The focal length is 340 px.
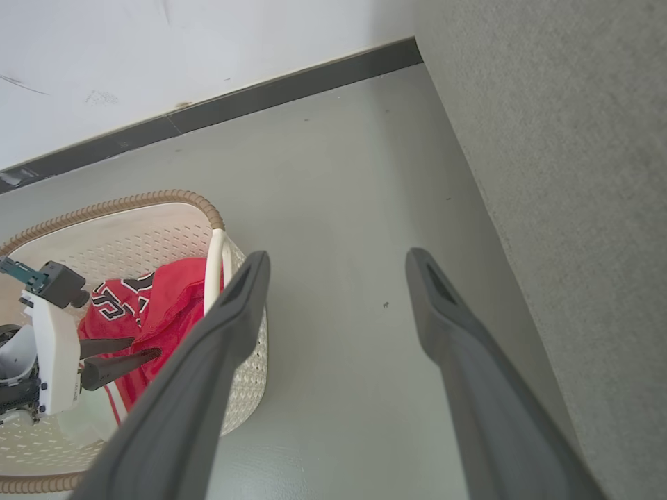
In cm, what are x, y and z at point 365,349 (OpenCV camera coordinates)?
(3.3, 10.3, 36.0)

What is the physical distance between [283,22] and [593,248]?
43.3 cm

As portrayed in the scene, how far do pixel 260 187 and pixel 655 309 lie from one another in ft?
1.400

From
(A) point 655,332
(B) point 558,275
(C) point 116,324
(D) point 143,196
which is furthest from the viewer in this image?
(C) point 116,324

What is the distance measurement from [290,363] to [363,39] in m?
0.426

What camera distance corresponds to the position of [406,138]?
0.455m

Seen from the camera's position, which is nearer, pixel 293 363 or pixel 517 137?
pixel 517 137

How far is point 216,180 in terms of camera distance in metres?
0.497

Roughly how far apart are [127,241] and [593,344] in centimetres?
39.7

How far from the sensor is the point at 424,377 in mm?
339

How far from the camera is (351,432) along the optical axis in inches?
13.08

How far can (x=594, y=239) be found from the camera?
0.146 meters

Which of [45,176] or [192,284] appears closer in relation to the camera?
[192,284]

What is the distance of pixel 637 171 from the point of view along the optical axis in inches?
4.66

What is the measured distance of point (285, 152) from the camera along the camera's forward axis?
49.0 cm

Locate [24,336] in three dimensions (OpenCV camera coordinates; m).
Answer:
(-0.236, 0.066, 0.245)

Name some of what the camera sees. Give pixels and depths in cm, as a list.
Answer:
- dark strip [292, 82]: 50.0 cm

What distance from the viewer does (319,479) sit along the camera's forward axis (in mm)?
322
